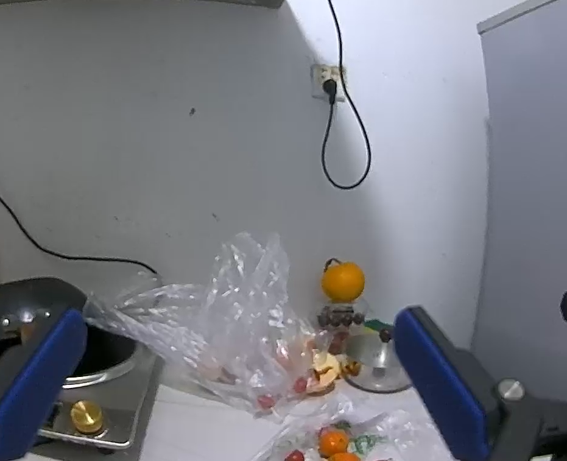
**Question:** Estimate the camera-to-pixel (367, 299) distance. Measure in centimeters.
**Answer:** 96.5 centimetres

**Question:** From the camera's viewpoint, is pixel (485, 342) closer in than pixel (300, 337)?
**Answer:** Nope

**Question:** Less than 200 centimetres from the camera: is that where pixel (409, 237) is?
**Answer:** Yep

